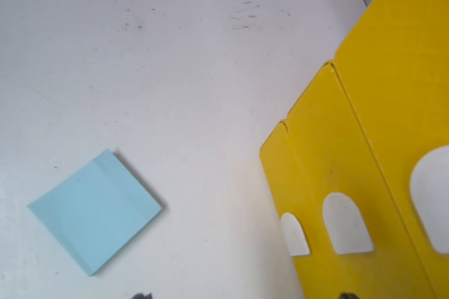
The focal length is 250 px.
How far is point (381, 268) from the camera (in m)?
0.144
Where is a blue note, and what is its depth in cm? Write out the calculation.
Location: (100, 207)
Edge pixels: (69, 177), (126, 242)
Apparent size = √((126 - 69)² + (242 - 177)²) = 86 px
Real size ≈ 7.8 cm
Distance from the camera = focal length · real size / apparent size = 250 · 7.8 / 86 = 22.7 cm
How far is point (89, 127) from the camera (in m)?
0.250
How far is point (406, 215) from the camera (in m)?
0.122
